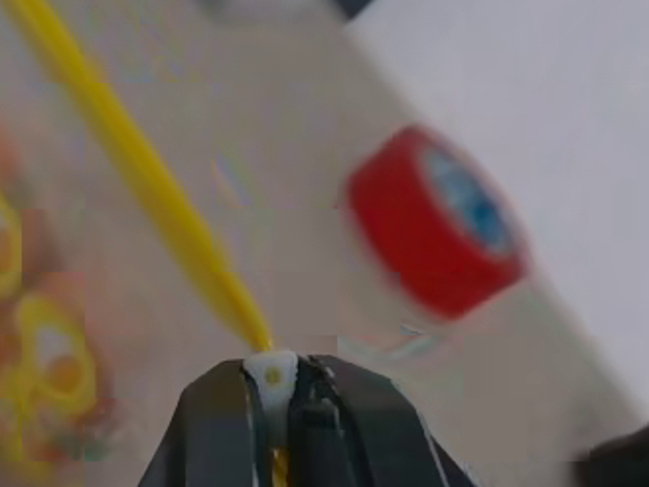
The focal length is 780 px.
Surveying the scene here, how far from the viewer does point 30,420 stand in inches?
7.04

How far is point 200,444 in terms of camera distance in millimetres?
71

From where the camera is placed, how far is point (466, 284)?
0.458m

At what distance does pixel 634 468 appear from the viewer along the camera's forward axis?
446mm

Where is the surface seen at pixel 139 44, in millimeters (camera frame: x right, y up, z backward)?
(-94, 100, -391)

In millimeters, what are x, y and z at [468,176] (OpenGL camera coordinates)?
(87, 40, -505)

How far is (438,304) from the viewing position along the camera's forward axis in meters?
0.462

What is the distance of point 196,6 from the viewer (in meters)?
0.473

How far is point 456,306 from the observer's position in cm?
46.5

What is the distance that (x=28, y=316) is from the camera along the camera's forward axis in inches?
7.13

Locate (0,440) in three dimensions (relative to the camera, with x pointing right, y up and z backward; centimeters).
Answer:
(-7.9, -4.8, -17.7)

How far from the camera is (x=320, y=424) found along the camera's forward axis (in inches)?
3.00
